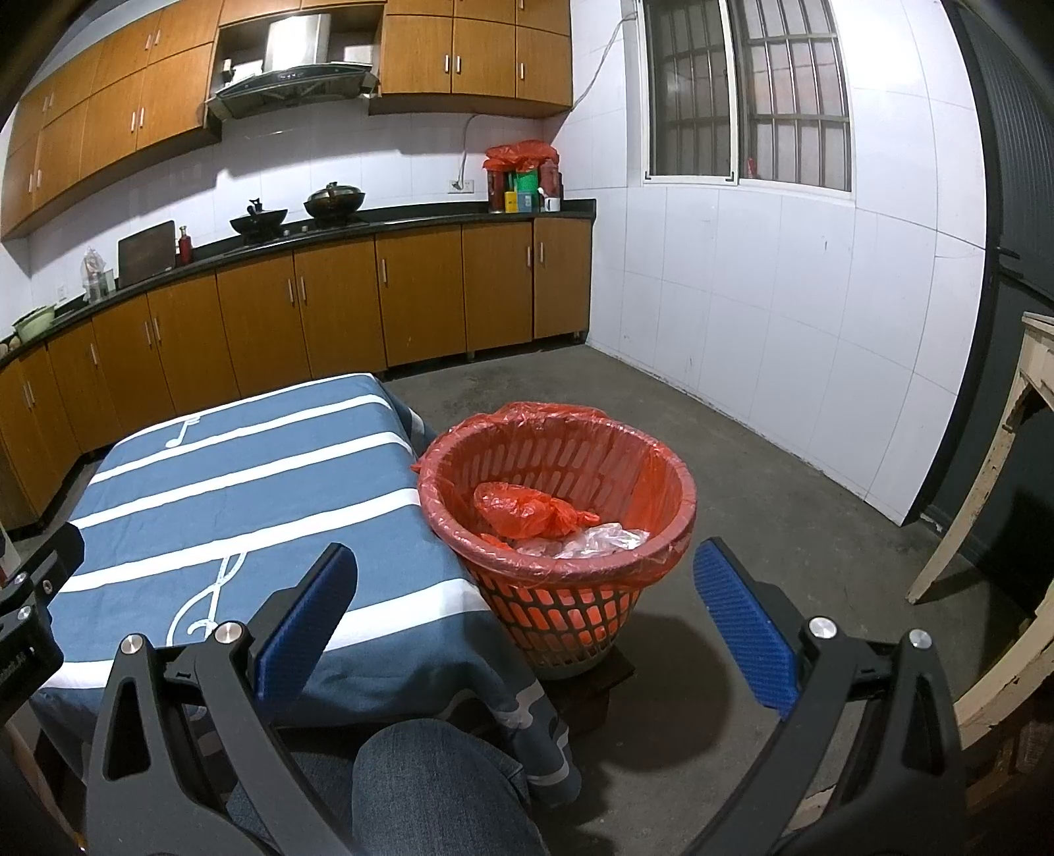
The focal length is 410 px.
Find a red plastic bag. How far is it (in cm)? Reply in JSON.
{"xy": [514, 509], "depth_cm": 45.8}
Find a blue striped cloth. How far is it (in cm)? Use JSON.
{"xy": [206, 512], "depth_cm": 34.3}
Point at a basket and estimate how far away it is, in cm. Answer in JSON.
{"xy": [565, 610], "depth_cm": 34.9}
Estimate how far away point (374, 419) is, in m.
0.528
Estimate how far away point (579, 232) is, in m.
2.031
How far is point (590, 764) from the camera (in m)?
0.507
